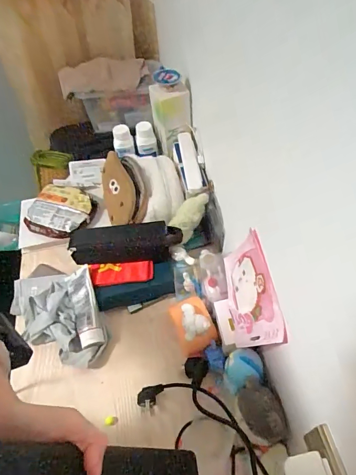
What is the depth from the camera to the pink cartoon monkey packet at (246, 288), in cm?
56.0
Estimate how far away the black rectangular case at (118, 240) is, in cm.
72.1
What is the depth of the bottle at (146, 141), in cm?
88.5
